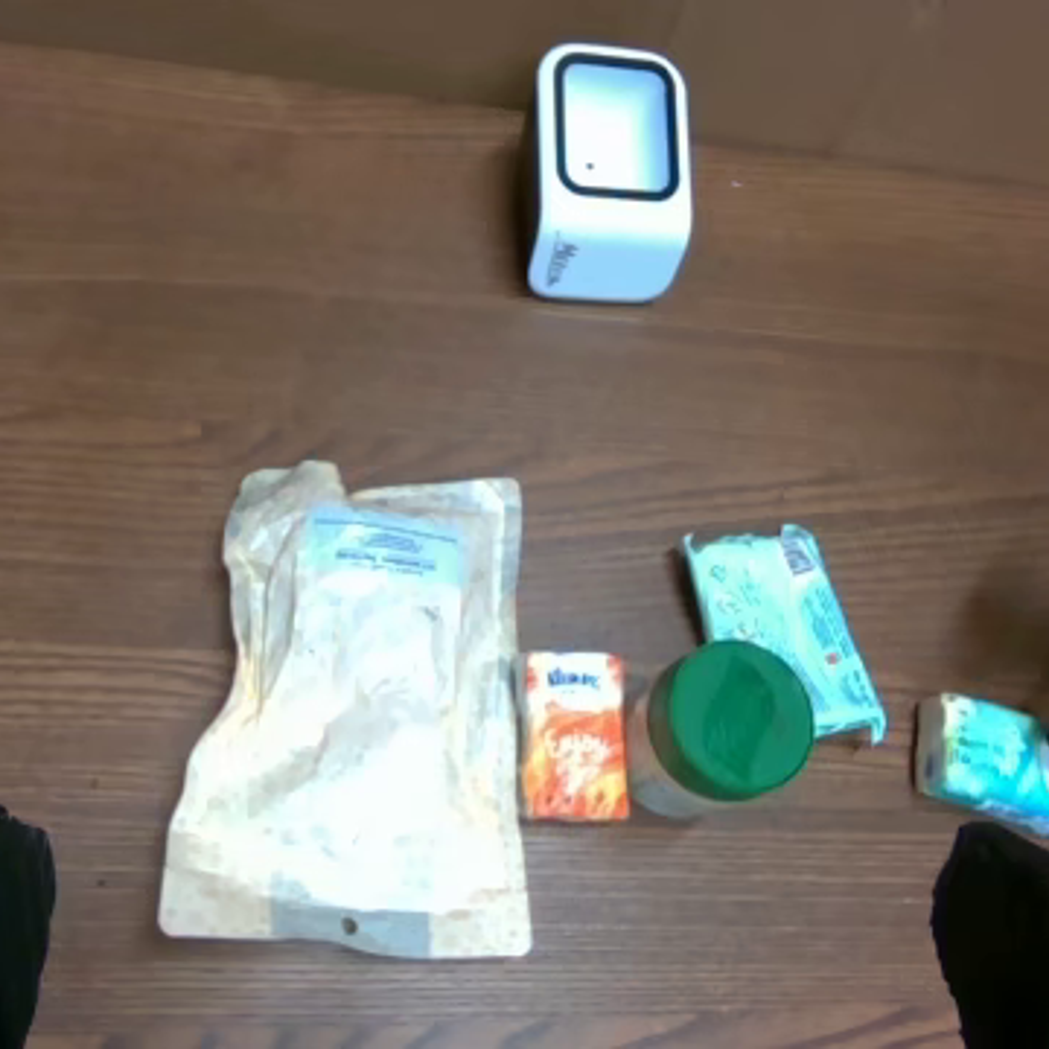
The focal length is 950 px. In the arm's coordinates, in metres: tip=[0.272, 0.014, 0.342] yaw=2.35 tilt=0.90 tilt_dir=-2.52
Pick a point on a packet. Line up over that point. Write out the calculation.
Packet: pixel (575, 785)
Spot straight below the gripper: (318, 934)
Offset right in the picture ≈ 0.110 m
Offset up in the picture ≈ 0.064 m
Picture right, in the arm's axes = (cos(yaw), sin(yaw)) = (cos(2.35), sin(2.35)) = (-0.703, 0.711)
Picture up, in the arm's axes = (-sin(yaw), cos(yaw)) = (-0.711, -0.703)
Move = offset right · picture right + offset up · picture up = 0.110 · (-0.703, 0.711) + 0.064 · (-0.711, -0.703) = (-0.123, 0.033) m
Target = tip + move = (0.272, 0.014) + (-0.123, 0.033) = (0.149, 0.047) m
Length of the move = √((-0.123)² + 0.033²) = 0.127 m
Lined up to begin with (within 0.02 m)? 0.127 ≥ 0.02, so no
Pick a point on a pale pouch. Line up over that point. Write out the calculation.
Pale pouch: pixel (348, 817)
Spot straight below the gripper: (318, 934)
Offset right in the picture ≈ 0.009 m
Offset up in the picture ≈ 0.046 m
Picture right, in the arm's axes = (cos(yaw), sin(yaw)) = (cos(2.35), sin(2.35)) = (-0.703, 0.711)
Picture up, in the arm's axes = (-sin(yaw), cos(yaw)) = (-0.711, -0.703)
Move = offset right · picture right + offset up · picture up = 0.009 · (-0.703, 0.711) + 0.046 · (-0.711, -0.703) = (-0.039, -0.026) m
Target = tip + move = (0.272, 0.014) + (-0.039, -0.026) = (0.233, -0.012) m
Length of the move = √((-0.039)² + (-0.026)²) = 0.047 m
Lined up to begin with (within 0.02 m)? 0.047 ≥ 0.02, so no
